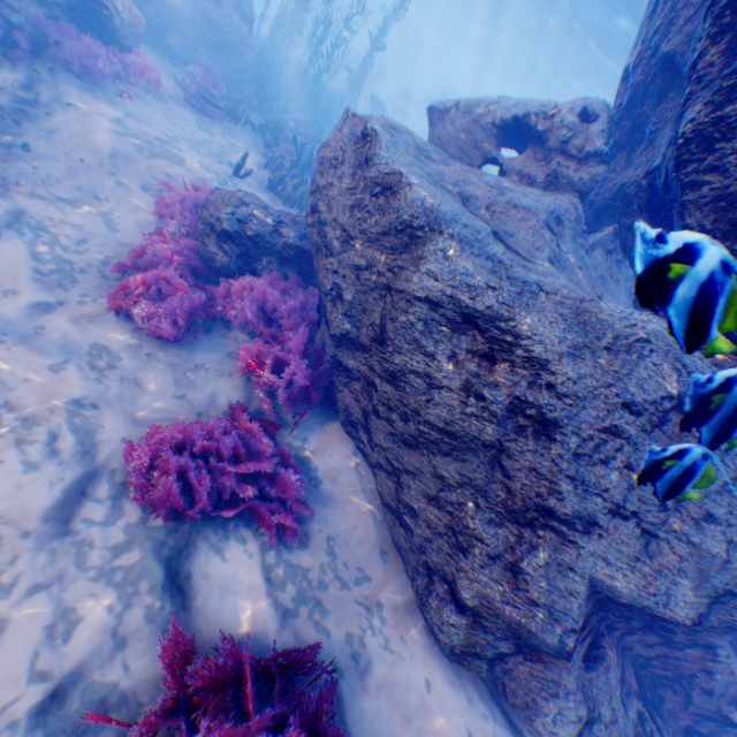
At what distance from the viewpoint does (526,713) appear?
380 centimetres

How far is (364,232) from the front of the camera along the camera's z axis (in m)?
4.67

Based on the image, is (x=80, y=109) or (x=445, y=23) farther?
(x=445, y=23)

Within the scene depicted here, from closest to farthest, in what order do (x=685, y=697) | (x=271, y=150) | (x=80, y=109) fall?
(x=685, y=697)
(x=80, y=109)
(x=271, y=150)

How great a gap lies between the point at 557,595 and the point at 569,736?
5.23 ft

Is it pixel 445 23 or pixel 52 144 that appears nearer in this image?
pixel 52 144

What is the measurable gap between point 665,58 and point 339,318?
5.40 m

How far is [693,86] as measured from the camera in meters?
3.37

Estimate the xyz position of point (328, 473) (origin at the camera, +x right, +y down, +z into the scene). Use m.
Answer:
(-0.53, 1.42, 4.96)

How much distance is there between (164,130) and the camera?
8.82m

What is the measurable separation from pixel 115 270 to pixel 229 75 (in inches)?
504

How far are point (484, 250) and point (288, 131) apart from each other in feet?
41.5

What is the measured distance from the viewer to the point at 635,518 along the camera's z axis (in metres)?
3.48

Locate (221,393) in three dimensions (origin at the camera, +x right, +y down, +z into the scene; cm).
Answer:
(-198, 33, 496)

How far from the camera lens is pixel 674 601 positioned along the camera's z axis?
349 cm

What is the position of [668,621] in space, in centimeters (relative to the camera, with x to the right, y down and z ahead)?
(291, 245, 358)

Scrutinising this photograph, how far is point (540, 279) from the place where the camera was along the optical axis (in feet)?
12.4

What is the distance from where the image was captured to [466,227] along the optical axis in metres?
3.99

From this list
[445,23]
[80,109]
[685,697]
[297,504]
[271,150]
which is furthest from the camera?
[445,23]

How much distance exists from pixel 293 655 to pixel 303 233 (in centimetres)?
563

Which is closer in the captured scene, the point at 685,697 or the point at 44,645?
the point at 44,645

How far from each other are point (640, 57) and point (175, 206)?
311 inches

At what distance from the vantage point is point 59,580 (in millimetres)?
2955
